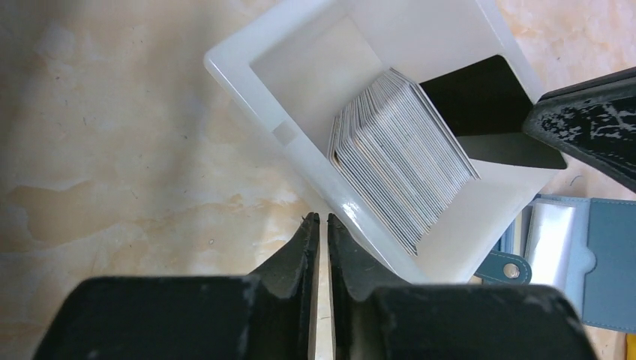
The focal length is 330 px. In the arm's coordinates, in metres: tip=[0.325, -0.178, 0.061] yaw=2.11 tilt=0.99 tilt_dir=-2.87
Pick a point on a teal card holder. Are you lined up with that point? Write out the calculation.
Teal card holder: pixel (607, 262)
Where the gripper would land if lowered straight down: (323, 222)
Offset right in the image ≈ 0.250 m
Offset up in the image ≈ -0.039 m
Image right, in the arm's axes = (cos(yaw), sin(yaw)) = (cos(2.11), sin(2.11)) = (-0.513, 0.858)
Image up, in the arm's axes = (-sin(yaw), cos(yaw)) = (-0.858, -0.513)
Move = offset right * image right + offset up * image up = 0.250 * (-0.513, 0.858) + (-0.039) * (-0.858, -0.513) = (-0.095, 0.235) m
New position = tip + move = (0.325, -0.178) + (-0.095, 0.235) = (0.230, 0.057) m
Length of the move = sqrt((-0.095)^2 + 0.235^2) = 0.253 m
Lined up (within 0.02 m)? 0.253 >= 0.02, so no
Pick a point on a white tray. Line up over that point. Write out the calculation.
White tray: pixel (233, 71)
Where the gripper would land if lowered straight down: (323, 222)
Offset right in the image ≈ -0.046 m
Offset up in the image ≈ 0.051 m
Image right, in the arm's axes = (cos(yaw), sin(yaw)) = (cos(2.11), sin(2.11)) = (-0.513, 0.858)
Image up, in the arm's axes = (-sin(yaw), cos(yaw)) = (-0.858, -0.513)
Move = offset right * image right + offset up * image up = -0.046 * (-0.513, 0.858) + 0.051 * (-0.858, -0.513) = (-0.020, -0.066) m
New position = tip + move = (0.325, -0.178) + (-0.020, -0.066) = (0.305, -0.244) m
Length of the move = sqrt((-0.020)^2 + (-0.066)^2) = 0.069 m
Already lined up (within 0.02 m)? 0.069 >= 0.02, so no
